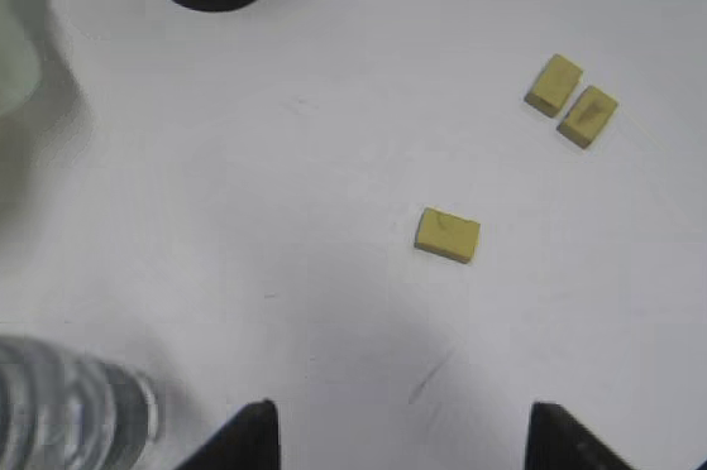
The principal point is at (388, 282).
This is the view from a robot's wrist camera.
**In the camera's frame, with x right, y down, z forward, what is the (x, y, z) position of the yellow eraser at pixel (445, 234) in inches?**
(1.2, -1.0, 13.1)

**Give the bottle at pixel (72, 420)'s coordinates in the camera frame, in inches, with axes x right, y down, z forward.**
(-3.8, 1.7, 7.5)

